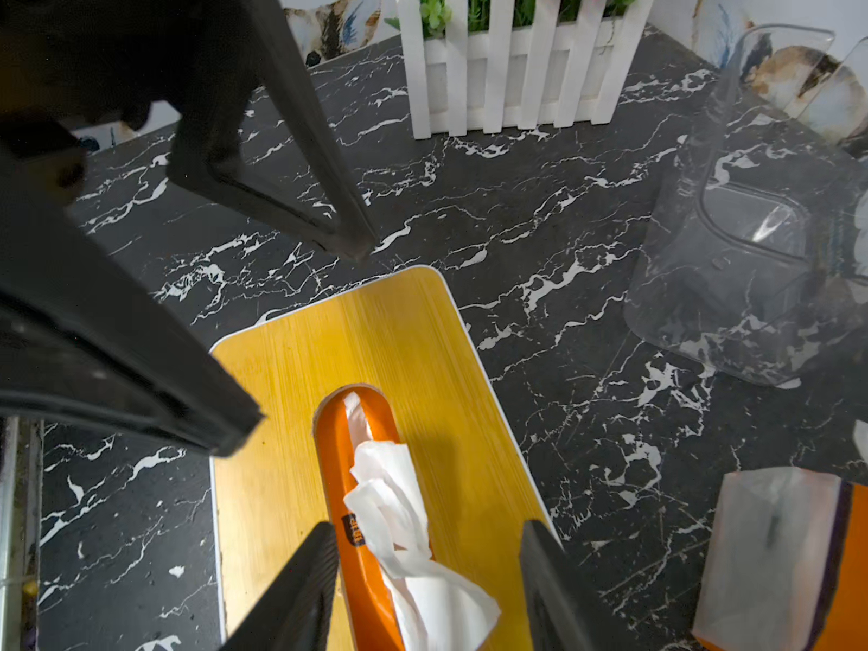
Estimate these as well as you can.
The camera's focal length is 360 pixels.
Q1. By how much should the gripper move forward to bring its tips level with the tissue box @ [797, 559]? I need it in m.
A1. 0.036 meters.

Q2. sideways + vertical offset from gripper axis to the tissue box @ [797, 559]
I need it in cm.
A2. It's 15.5 centimeters right and 6.1 centimeters down.

